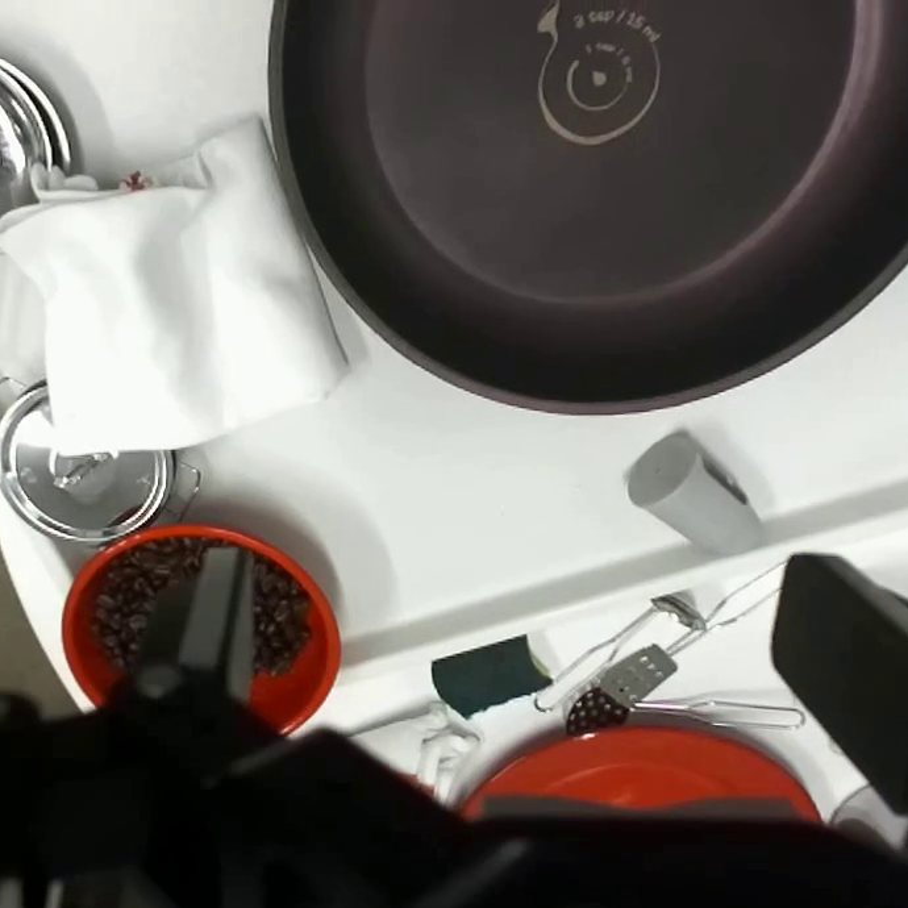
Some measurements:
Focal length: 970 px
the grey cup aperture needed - 44 millimeters
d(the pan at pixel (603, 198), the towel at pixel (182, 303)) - 219 millimeters
